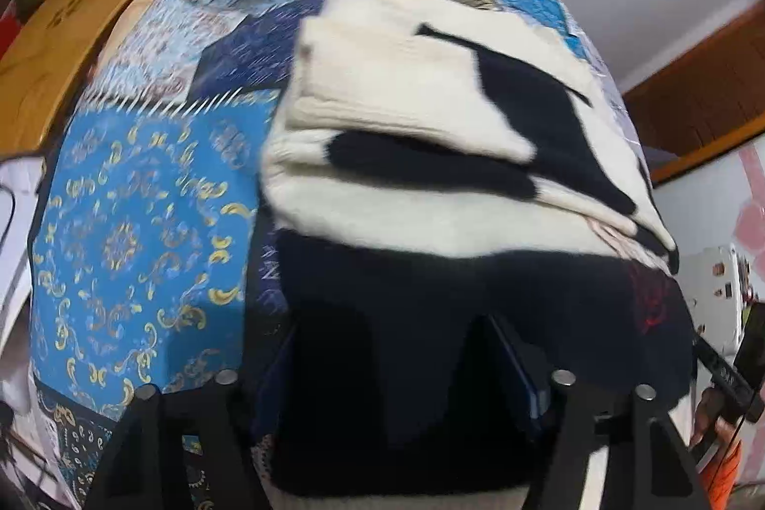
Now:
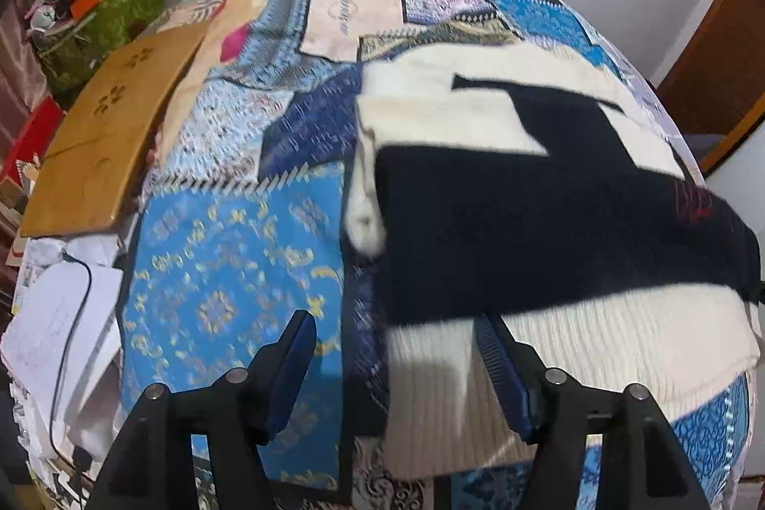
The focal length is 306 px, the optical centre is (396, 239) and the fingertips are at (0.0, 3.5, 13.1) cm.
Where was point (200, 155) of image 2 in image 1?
[133, 71]
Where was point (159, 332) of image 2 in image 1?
[64, 268]
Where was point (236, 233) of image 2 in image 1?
[153, 159]
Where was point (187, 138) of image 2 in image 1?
[125, 52]
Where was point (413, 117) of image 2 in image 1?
[361, 47]
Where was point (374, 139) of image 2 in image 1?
[310, 61]
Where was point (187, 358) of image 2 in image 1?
[89, 299]
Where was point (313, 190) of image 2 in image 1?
[240, 117]
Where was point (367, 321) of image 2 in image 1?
[275, 271]
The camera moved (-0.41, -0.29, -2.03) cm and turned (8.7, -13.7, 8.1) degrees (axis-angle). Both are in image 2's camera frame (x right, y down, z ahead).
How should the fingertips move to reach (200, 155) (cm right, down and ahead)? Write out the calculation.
In image 1: (133, 71)
Lens distortion: too large to triangulate
Depth by eye ≈ 22.2 cm
Right of the camera ≈ -17.3 cm
Down from the camera ≈ -7.4 cm
Offset = (right, down, depth) − fingertips = (-17.3, -7.4, 22.2) − (0.0, 3.5, 13.1) = (-17.3, -10.9, 9.1) cm
If I closed now, would that point be between the fingertips? no
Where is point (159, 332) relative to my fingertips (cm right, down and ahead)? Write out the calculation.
In image 1: (64, 268)
Lens distortion: too large to triangulate
Depth by eye ≈ 16.1 cm
Right of the camera ≈ -16.9 cm
Down from the camera ≈ 6.6 cm
Offset = (right, down, depth) − fingertips = (-16.9, 6.6, 16.1) − (0.0, 3.5, 13.1) = (-16.9, 3.1, 3.0) cm
If I closed now, would that point be between the fingertips? no
